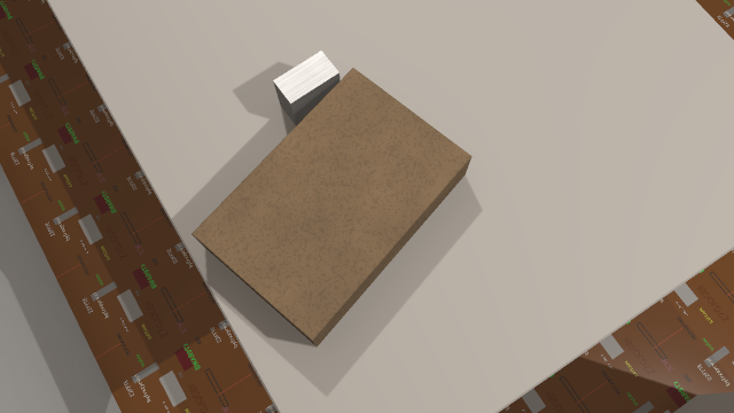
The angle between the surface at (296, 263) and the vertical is 90 deg.
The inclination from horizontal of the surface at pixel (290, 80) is 0 deg.
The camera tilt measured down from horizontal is 71 deg.
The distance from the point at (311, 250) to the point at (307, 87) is 172 mm.
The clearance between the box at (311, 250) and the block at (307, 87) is 5 mm.
